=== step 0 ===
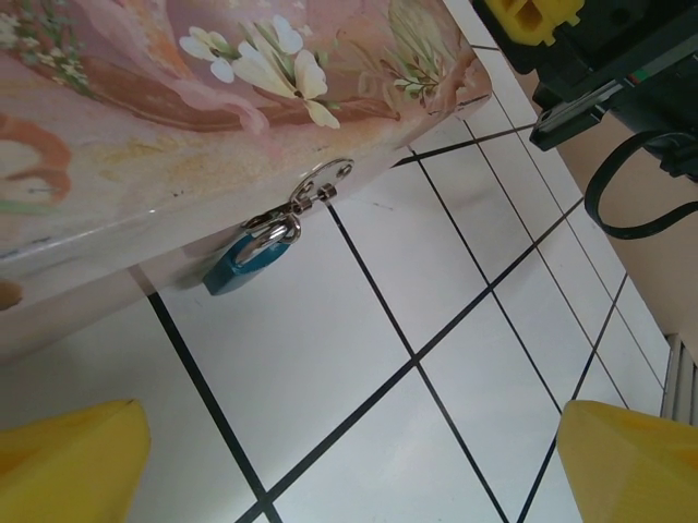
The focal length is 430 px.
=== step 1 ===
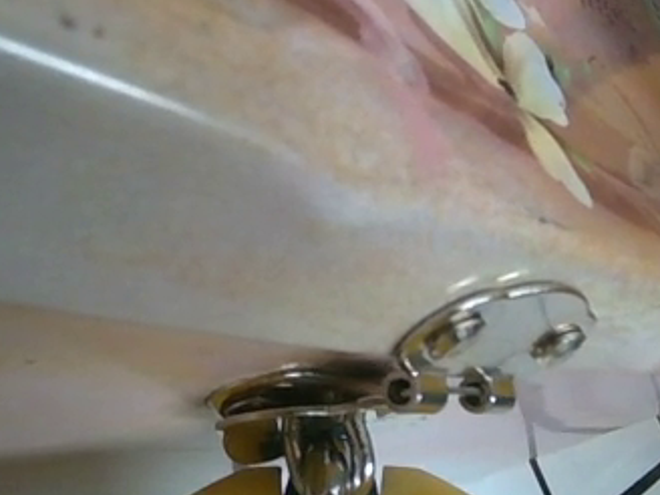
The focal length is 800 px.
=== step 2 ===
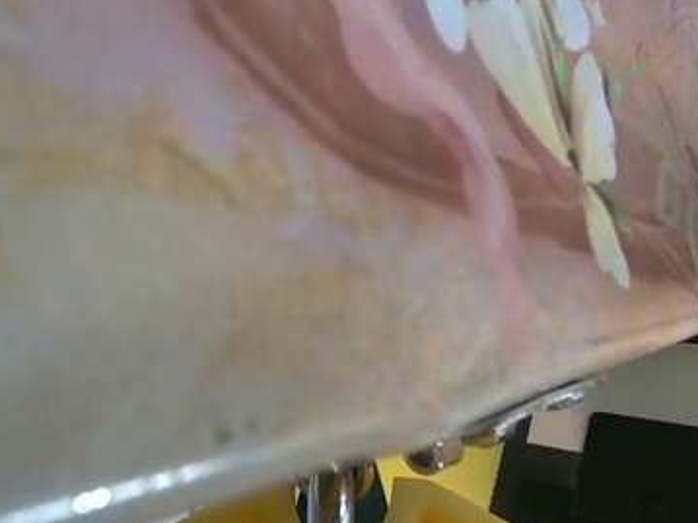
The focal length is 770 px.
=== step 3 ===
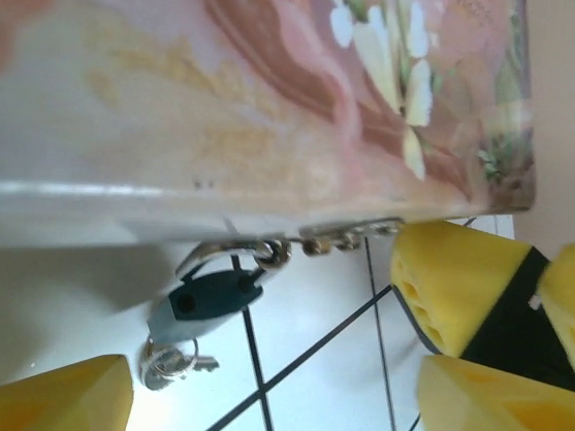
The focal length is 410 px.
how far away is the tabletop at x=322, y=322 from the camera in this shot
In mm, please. 195 millimeters
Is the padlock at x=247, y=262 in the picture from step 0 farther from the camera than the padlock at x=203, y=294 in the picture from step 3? yes
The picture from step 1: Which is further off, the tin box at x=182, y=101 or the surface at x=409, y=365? the surface at x=409, y=365
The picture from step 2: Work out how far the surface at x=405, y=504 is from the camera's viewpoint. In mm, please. 84 millimeters
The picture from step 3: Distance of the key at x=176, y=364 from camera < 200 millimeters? yes
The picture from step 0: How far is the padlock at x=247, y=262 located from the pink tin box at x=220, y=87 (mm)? 61 millimeters
